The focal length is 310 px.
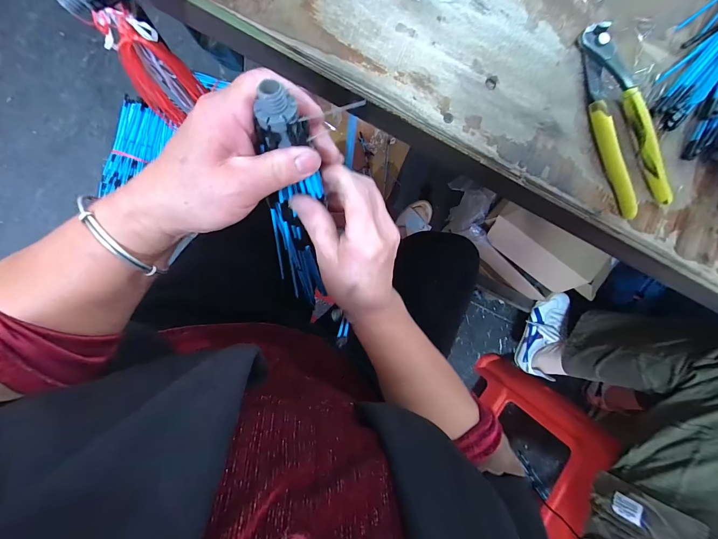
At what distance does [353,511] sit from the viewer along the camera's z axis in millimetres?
146

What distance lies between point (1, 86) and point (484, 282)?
158.5 centimetres

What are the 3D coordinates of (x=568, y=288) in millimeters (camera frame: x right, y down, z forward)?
(556, 49, 811)

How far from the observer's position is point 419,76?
0.25m

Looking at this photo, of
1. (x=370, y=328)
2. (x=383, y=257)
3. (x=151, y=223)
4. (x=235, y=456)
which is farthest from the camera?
(x=370, y=328)

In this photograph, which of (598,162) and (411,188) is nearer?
(598,162)

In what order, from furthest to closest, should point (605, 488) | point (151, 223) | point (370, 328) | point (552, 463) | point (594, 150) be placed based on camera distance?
point (552, 463) > point (605, 488) > point (594, 150) > point (370, 328) > point (151, 223)

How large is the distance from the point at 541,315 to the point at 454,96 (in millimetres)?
834

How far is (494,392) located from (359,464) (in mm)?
939

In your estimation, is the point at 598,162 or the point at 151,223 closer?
the point at 151,223

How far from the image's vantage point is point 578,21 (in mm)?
277

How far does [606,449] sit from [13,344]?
0.95 m

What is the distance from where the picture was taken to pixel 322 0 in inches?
9.60

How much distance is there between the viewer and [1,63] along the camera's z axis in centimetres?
92.3

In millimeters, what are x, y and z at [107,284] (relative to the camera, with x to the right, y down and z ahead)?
(-151, 9, 184)

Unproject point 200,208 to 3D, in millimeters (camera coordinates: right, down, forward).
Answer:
(-89, -34, 171)

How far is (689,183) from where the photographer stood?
0.29 m

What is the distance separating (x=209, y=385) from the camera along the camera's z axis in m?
0.15

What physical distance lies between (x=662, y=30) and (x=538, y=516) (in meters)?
0.45

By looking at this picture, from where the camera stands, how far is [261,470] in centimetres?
14.1

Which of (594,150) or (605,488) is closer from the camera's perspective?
(594,150)

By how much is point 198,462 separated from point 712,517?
747 mm

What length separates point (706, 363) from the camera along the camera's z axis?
0.51m
